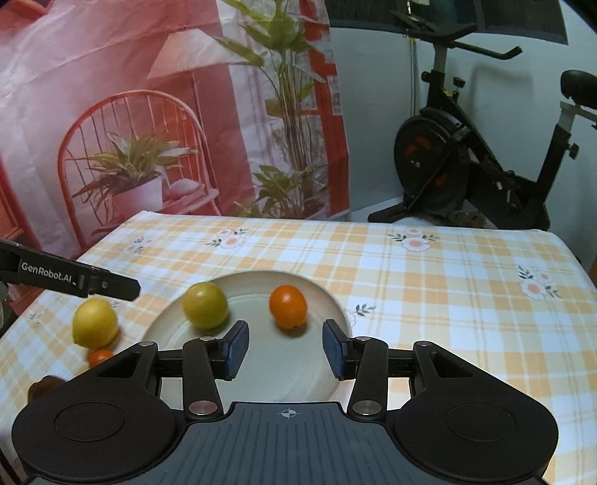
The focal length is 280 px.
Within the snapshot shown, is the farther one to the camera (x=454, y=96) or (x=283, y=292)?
(x=454, y=96)

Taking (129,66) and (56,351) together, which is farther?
(129,66)

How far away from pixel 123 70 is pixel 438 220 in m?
1.411

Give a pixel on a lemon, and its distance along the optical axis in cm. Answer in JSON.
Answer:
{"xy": [95, 323], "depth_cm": 24.9}

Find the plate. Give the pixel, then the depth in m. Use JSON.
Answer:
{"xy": [261, 369], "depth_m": 0.225}

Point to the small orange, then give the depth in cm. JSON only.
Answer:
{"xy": [288, 307], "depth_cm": 24.4}

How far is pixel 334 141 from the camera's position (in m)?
0.898

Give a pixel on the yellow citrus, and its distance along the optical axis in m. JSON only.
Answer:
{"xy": [205, 305], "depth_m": 0.254}

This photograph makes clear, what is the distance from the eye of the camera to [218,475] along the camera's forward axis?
0.037m

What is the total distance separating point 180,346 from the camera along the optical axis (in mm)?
256

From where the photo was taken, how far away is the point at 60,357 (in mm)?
259

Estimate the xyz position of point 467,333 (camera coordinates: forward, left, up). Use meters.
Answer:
(0.211, -0.168, -0.067)

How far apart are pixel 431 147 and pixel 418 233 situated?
0.919 metres

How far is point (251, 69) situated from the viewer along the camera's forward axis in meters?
0.651

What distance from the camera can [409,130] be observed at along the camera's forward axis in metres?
1.115

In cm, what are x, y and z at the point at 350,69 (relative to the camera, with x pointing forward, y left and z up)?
(109.7, -31.6, 93.4)

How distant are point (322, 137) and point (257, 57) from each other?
349mm

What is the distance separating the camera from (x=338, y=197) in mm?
1023

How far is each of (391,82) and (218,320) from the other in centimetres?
148.5

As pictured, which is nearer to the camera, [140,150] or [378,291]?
[378,291]

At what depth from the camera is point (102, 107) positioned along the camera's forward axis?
488mm
